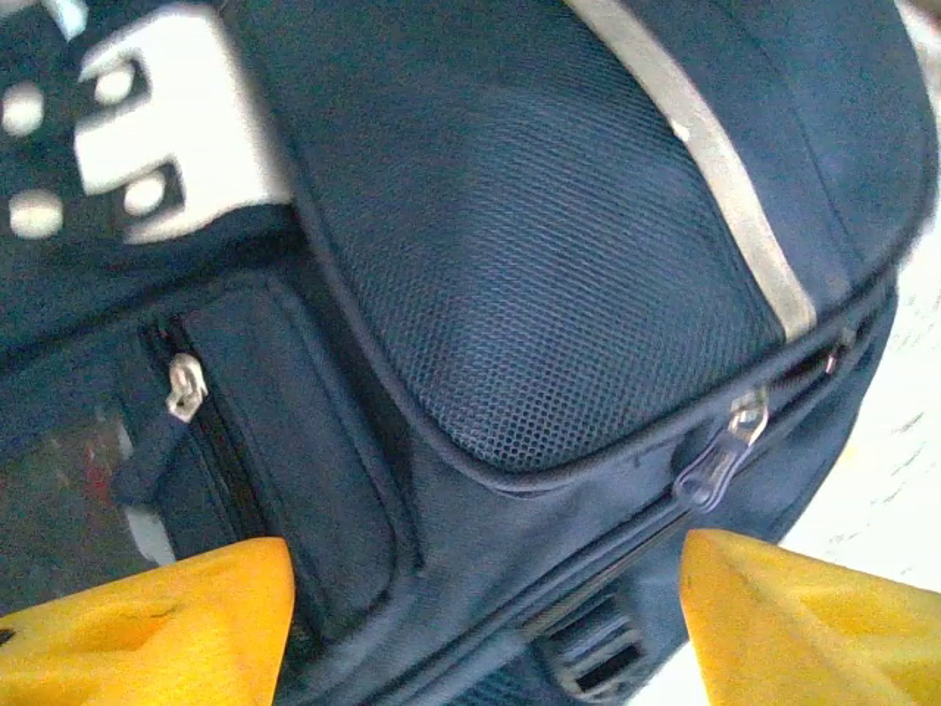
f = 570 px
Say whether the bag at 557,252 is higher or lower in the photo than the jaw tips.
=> Higher.
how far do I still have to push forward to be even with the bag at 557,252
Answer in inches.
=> 3.0
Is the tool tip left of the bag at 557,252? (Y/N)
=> Y.
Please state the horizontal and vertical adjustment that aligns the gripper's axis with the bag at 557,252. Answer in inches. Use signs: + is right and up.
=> 0.8, 1.2
